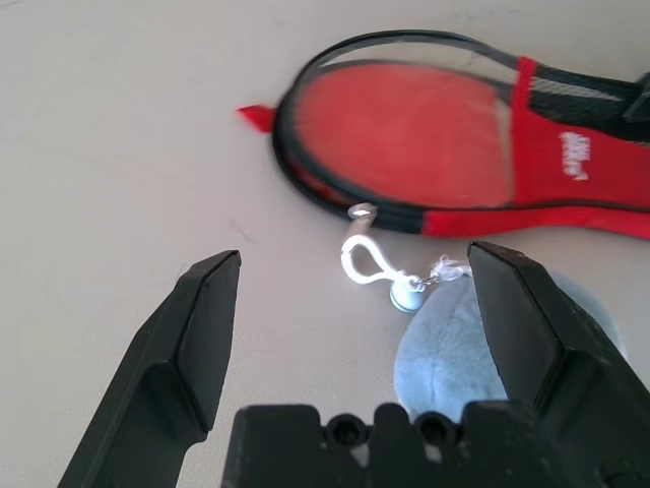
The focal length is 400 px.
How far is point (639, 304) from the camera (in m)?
0.23
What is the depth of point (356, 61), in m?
0.33
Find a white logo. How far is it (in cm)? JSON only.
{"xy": [576, 146], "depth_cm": 27.4}
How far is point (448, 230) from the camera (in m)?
0.24
